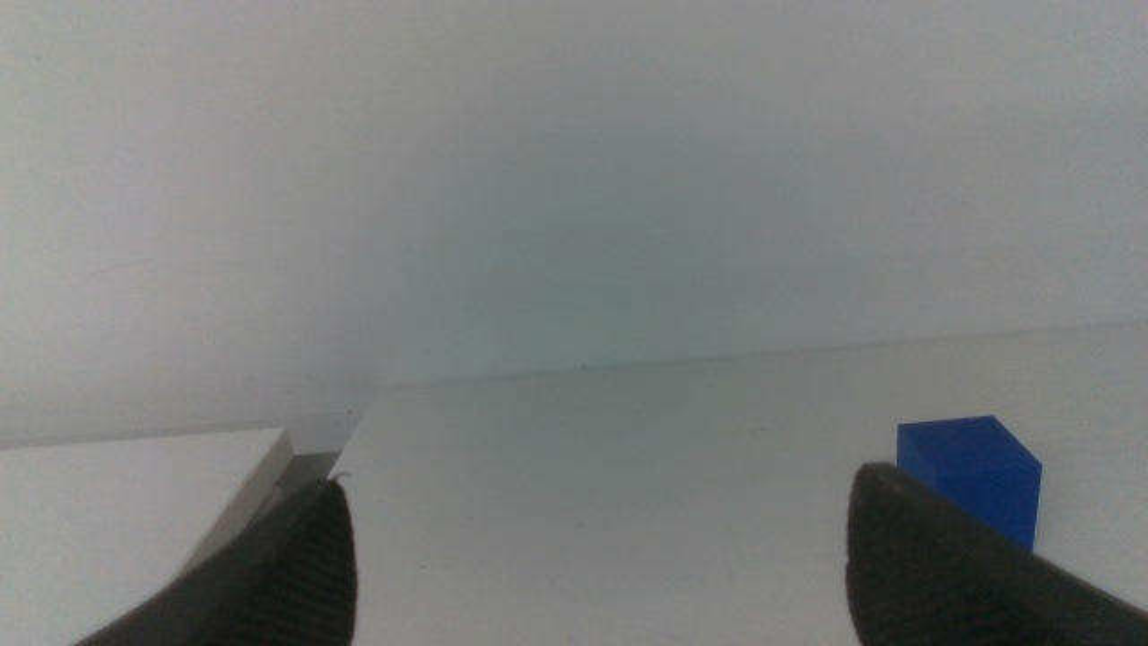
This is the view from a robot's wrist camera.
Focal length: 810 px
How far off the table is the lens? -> Around 27.4 cm
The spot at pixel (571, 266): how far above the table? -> Around 8.9 cm
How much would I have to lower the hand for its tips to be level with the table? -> Around 20.3 cm
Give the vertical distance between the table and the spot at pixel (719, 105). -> Around 19.7 cm
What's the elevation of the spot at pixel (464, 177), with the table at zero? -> Around 16.6 cm
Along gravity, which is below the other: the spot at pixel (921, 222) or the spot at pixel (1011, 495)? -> The spot at pixel (1011, 495)
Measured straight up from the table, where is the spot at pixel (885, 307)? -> Around 3.2 cm
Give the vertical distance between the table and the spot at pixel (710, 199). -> Around 13.1 cm
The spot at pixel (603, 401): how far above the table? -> Around 0.0 cm
